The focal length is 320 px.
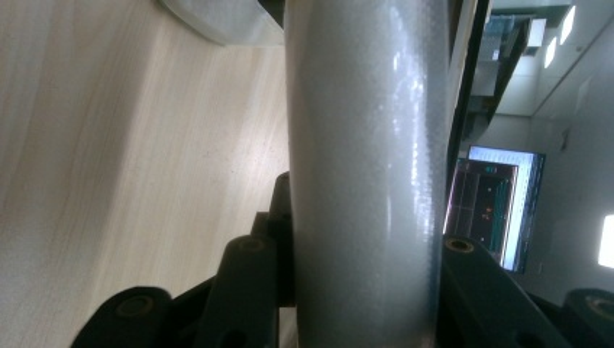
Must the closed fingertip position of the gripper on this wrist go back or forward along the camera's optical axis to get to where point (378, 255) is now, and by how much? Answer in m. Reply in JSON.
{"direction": "back", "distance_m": 0.052}

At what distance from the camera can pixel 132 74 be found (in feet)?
0.564

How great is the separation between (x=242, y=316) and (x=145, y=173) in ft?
0.539

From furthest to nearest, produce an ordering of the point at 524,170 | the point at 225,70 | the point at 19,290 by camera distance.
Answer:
the point at 524,170 > the point at 225,70 > the point at 19,290

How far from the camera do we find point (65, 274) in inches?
6.31

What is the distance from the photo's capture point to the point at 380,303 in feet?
0.198

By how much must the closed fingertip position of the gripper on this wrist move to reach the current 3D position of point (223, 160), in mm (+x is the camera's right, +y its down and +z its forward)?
(-76, -18, 144)

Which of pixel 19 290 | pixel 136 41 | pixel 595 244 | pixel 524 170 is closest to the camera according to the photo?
pixel 19 290

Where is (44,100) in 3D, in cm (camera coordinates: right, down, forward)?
(-11.6, -3.2, 13.8)

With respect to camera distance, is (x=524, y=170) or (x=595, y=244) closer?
(x=595, y=244)

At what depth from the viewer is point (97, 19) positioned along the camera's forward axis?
15.1 centimetres

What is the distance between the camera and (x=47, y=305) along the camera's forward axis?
15.5 cm

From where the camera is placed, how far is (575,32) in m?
3.584

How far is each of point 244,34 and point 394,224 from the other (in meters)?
0.177

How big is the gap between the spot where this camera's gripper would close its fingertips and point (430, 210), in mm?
52

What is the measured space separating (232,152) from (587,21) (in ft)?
15.927

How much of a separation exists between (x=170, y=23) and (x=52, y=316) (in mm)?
171

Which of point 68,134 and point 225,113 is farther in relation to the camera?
point 225,113

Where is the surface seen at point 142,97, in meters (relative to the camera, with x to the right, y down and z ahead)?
(-0.094, -0.044, 0.180)

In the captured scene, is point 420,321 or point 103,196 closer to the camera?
point 420,321

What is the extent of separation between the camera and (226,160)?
10.20 inches

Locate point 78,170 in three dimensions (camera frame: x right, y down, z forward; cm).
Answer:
(-11.4, -0.2, 15.6)

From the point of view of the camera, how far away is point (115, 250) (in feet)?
0.600

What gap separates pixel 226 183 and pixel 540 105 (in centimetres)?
461.6

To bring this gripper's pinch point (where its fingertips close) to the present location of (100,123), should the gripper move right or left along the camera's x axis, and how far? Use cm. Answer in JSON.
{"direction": "left", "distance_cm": 11.5}

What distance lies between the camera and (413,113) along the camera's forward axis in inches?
2.36

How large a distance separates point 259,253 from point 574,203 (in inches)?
165.86
